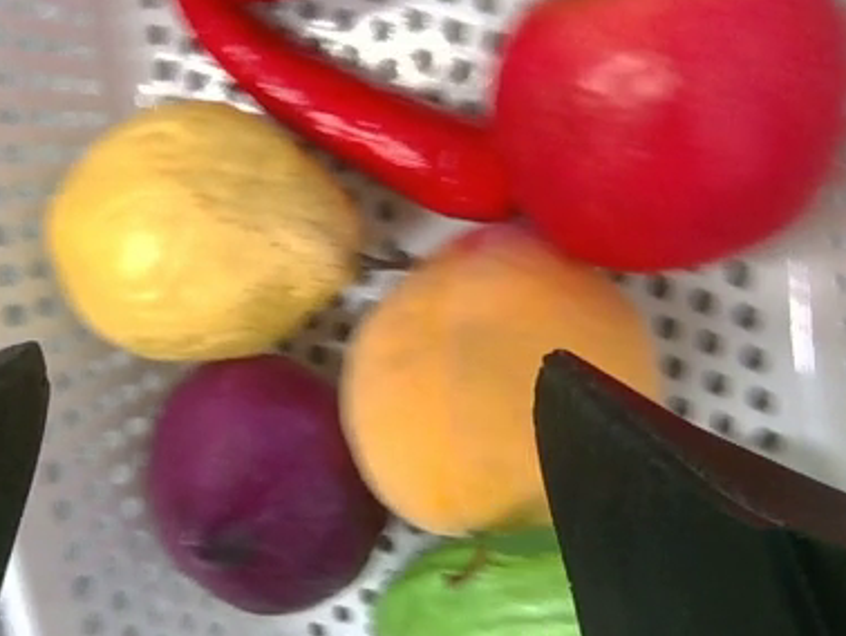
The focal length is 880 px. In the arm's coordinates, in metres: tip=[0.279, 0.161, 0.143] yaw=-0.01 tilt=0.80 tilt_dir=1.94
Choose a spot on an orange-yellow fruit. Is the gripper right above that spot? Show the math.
Orange-yellow fruit: at (444, 361)
Spot straight below the gripper: (402, 297)
Error right in the image ≈ 0.014 m
Error up in the image ≈ -0.012 m
Image right, in the arm's axes = (cos(yaw), sin(yaw)) = (cos(-0.01), sin(-0.01)) = (1.000, -0.010)
Image up, in the arm's axes = (-sin(yaw), cos(yaw)) = (0.010, 1.000)
Move = error right · image right + error up · image up = 0.014 · (1.000, -0.010) + (-0.012) · (0.010, 1.000) = (0.014, -0.012) m
Goal = tip + move = (0.279, 0.161) + (0.014, -0.012) = (0.293, 0.149) m
Length of the move = √(0.014² + (-0.012)²) = 0.018 m
Lined up (within 0.02 m)? 0.018 < 0.02, so yes
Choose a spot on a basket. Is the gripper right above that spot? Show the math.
Basket: at (842, 350)
Spot straight below the gripper: (402, 297)
Error right in the image ≈ 0.105 m
Error up in the image ≈ -0.015 m
Image right, in the arm's axes = (cos(yaw), sin(yaw)) = (cos(-0.01), sin(-0.01)) = (1.000, -0.010)
Image up, in the arm's axes = (-sin(yaw), cos(yaw)) = (0.010, 1.000)
Move = error right · image right + error up · image up = 0.105 · (1.000, -0.010) + (-0.015) · (0.010, 1.000) = (0.105, -0.016) m
Goal = tip + move = (0.279, 0.161) + (0.105, -0.016) = (0.384, 0.145) m
Length of the move = √(0.105² + (-0.016)²) = 0.106 m
Lined up (within 0.02 m)? 0.106 ≥ 0.02, so no
